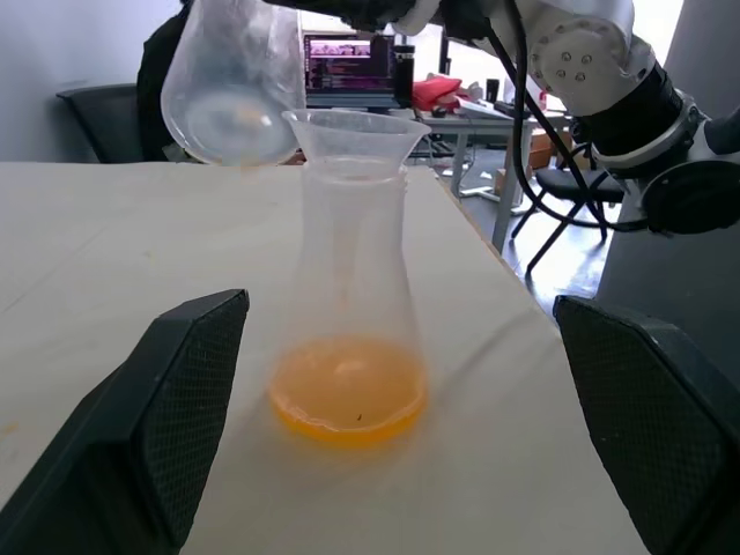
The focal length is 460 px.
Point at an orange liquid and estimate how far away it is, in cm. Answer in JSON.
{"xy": [347, 399], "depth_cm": 23.9}
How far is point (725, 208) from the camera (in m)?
0.285
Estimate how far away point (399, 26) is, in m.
0.238
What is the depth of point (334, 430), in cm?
22.1
